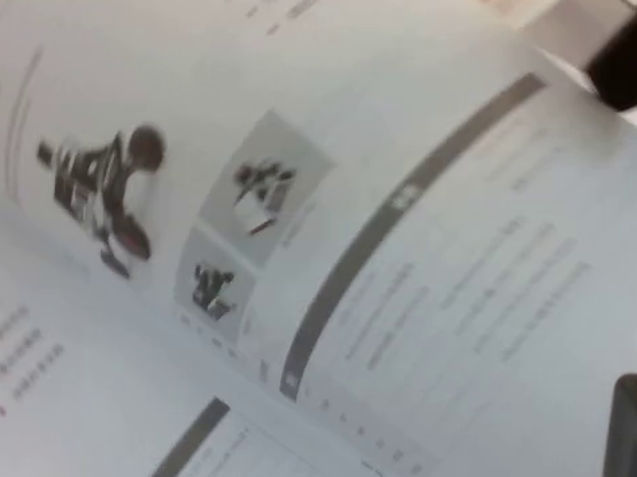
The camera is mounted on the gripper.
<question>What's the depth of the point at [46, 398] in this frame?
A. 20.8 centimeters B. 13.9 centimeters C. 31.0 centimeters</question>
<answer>C</answer>
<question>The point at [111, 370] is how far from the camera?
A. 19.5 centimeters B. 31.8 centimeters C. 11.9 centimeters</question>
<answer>B</answer>
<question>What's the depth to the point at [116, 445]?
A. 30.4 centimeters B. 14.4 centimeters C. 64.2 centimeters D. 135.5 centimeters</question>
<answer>A</answer>
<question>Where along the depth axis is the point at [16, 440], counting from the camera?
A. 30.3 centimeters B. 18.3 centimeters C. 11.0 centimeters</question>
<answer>A</answer>
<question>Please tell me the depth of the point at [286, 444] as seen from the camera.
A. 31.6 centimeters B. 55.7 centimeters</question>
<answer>A</answer>
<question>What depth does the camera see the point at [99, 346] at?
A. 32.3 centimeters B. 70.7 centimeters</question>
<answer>A</answer>
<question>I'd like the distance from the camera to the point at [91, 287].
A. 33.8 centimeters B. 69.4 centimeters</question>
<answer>A</answer>
